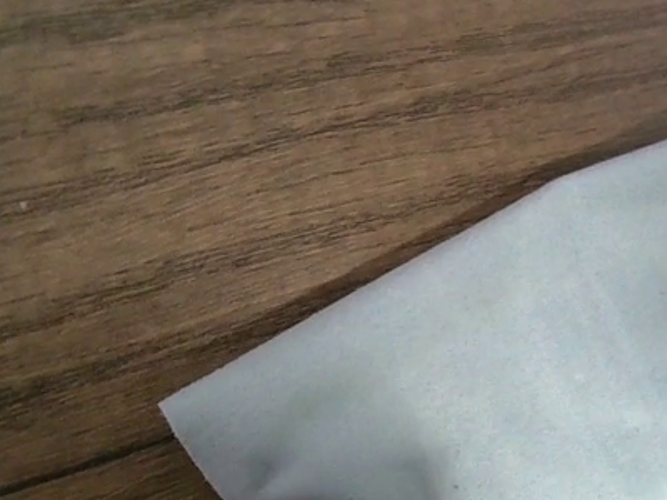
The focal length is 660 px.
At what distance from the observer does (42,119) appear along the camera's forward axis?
0.315 feet

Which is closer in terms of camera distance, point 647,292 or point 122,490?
point 122,490

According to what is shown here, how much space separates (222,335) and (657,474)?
3.14 inches

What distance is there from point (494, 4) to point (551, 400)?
0.07 m

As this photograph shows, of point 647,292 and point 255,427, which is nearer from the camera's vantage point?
point 255,427

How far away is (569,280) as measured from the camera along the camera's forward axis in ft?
0.36

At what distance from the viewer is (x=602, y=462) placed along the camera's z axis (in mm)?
106

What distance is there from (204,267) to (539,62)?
7.1cm

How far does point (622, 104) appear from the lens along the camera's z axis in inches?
4.86

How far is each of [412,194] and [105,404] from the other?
0.06 m

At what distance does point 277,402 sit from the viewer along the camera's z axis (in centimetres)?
9.3

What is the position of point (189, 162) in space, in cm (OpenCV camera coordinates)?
(-2.1, -1.3, 10.0)

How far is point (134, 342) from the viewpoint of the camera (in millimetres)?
94

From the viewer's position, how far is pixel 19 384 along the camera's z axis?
3.53 inches

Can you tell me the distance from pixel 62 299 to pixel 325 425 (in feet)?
0.13

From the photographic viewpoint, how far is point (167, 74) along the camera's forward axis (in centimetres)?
10.2

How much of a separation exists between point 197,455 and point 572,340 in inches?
2.50

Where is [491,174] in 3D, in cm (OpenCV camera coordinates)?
(2.8, -1.3, 11.3)

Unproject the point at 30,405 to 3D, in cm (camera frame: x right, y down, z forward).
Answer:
(-4.0, 2.1, 8.9)

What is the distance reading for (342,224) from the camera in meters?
0.10
